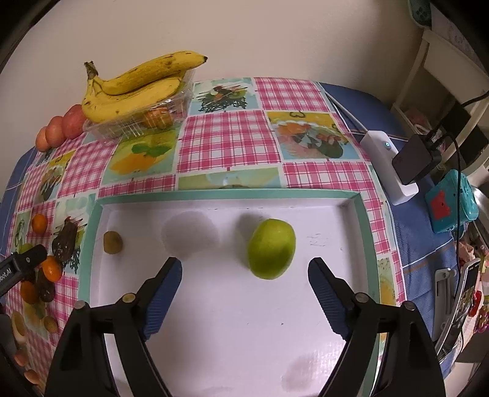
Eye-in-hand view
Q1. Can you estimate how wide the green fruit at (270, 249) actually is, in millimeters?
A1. Around 38 mm

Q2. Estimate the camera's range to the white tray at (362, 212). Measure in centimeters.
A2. Around 16.1 cm

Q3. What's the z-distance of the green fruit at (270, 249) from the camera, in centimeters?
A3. Around 13.7 cm

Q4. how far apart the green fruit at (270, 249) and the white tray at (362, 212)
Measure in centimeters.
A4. Around 10.5 cm

